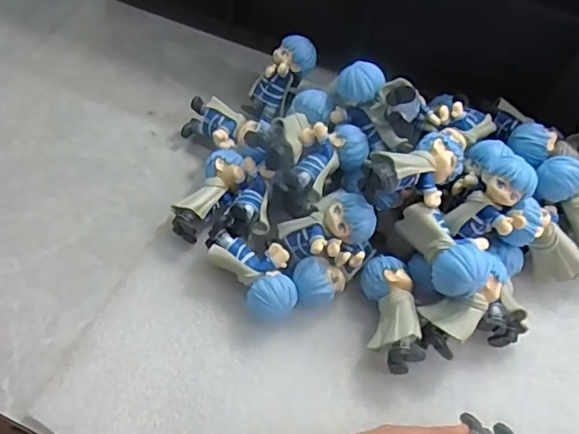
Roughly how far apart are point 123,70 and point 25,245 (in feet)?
0.524

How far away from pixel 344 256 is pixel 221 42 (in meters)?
0.224

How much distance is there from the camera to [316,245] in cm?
30.2

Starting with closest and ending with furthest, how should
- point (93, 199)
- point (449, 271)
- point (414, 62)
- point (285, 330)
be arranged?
point (449, 271) → point (285, 330) → point (93, 199) → point (414, 62)

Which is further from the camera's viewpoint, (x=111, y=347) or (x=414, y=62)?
(x=414, y=62)

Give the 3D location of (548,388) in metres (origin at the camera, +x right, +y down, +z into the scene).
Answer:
(0.142, 0.094, 0.312)

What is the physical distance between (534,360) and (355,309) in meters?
0.104

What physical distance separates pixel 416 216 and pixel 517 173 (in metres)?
0.057

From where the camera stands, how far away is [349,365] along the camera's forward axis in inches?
12.08

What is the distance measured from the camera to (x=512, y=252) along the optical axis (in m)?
0.328

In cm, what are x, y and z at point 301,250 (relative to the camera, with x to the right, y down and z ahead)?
(0.7, 1.9, 31.7)

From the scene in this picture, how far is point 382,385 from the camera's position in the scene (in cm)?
30.3

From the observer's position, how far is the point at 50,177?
14.01 inches

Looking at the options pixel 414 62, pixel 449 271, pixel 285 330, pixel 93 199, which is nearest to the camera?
pixel 449 271

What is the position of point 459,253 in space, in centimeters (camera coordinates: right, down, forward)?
(8.5, 1.8, 28.4)

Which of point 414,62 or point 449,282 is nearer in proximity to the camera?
point 449,282

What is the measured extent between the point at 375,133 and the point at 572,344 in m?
0.167

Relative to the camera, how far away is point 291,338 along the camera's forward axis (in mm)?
311

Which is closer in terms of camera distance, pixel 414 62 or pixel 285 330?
pixel 285 330

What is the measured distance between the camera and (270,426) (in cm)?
28.6

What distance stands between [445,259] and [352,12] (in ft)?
0.639

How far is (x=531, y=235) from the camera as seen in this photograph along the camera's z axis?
0.312 meters

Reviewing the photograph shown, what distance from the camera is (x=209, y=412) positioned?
11.25 inches
